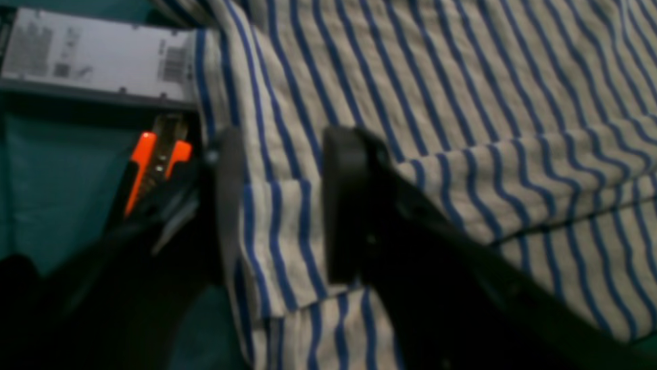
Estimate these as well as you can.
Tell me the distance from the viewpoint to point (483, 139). about 10.1 inches
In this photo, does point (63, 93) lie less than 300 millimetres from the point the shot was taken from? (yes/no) yes
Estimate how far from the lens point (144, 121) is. about 8.4 inches
